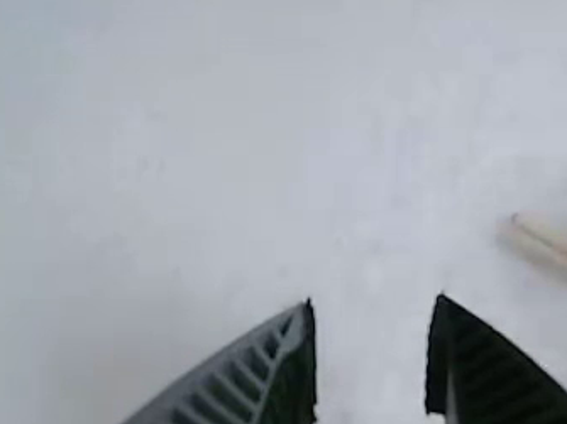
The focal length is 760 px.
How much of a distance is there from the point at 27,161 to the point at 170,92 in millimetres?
61

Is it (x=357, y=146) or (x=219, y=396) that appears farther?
(x=357, y=146)

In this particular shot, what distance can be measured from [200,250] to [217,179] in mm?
30

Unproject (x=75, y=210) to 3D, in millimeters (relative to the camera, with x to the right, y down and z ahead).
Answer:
(-76, -1, 290)

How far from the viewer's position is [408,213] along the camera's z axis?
25.2 cm

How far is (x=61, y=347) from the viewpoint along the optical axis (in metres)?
0.256

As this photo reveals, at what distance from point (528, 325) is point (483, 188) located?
0.170 ft

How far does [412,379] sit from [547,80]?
12.3cm

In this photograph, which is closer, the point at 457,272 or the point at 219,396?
the point at 219,396

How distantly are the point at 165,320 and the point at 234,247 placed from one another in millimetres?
32

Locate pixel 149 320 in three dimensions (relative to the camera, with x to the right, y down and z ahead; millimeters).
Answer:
(-43, 35, 254)

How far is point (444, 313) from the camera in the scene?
0.128 m

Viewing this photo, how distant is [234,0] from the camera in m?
0.339

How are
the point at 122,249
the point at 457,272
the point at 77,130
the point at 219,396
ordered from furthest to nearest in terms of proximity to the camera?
the point at 77,130, the point at 122,249, the point at 457,272, the point at 219,396

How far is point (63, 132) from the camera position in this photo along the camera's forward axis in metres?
0.315

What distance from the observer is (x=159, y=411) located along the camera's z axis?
103 millimetres

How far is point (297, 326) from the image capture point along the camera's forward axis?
4.85 inches

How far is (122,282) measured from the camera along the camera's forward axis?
26.5cm

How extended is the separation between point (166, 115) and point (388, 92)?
8.9 cm

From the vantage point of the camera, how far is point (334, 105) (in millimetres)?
288

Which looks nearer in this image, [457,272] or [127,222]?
[457,272]

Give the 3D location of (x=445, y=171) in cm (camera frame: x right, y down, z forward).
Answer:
(5.6, -1.4, 25.8)

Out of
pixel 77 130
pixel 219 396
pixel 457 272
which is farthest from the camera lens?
pixel 77 130
